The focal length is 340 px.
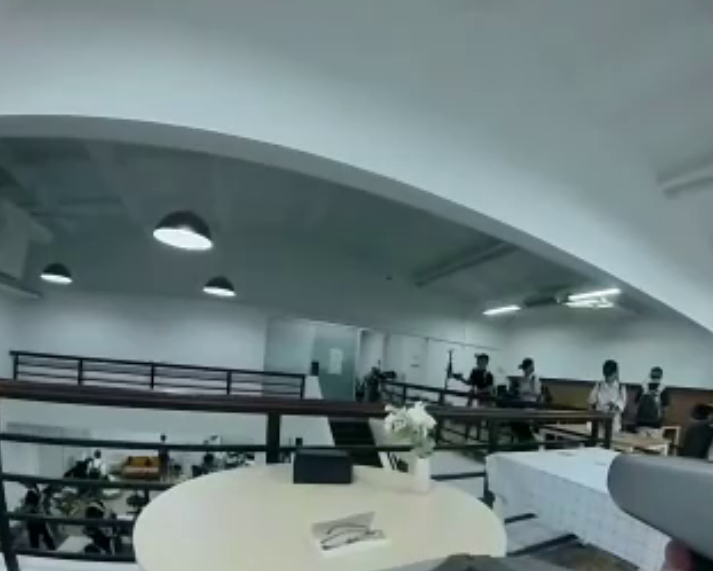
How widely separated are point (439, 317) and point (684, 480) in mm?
6776

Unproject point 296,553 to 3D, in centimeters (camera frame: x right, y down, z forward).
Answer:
(-16.1, 54.0, 60.3)

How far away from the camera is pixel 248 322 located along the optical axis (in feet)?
19.577

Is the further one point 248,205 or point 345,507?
point 248,205

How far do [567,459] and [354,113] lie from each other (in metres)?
2.020

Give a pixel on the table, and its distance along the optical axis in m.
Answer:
(225, 551), 0.595 m

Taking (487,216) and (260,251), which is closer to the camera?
(487,216)

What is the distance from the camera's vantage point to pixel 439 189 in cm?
173.8

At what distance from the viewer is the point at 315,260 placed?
6.160 metres

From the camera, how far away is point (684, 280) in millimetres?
2488

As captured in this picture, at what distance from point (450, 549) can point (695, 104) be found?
3.255 m

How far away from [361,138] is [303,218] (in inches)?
136.02

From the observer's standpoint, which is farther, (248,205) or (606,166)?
(248,205)

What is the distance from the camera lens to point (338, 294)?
20.400ft

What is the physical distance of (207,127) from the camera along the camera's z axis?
4.849 feet

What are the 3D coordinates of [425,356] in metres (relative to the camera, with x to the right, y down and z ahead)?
(1.271, 1.322, 6.432)

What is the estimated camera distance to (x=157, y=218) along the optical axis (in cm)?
513.3

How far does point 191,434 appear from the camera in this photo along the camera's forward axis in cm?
543.9
